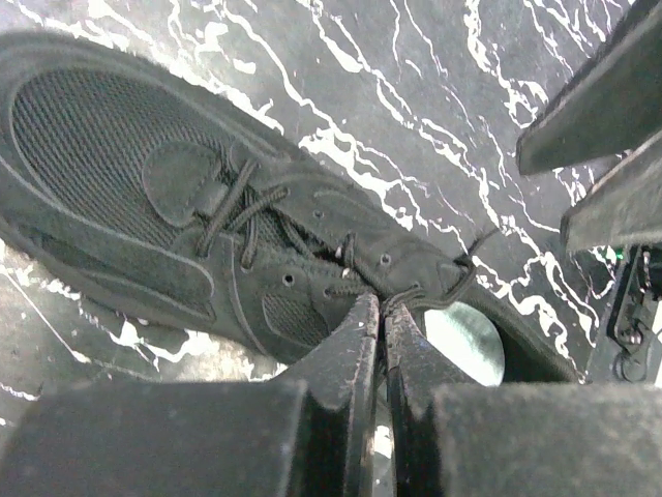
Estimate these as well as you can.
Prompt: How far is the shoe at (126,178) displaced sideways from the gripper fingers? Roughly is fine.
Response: About 82 millimeters left.

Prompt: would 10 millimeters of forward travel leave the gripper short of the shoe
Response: Yes

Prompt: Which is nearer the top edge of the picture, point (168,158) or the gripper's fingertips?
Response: Point (168,158) is nearer the top of the picture than the gripper's fingertips.

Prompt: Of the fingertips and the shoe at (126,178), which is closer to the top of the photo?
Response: The shoe at (126,178) is nearer the top of the photo than the fingertips.

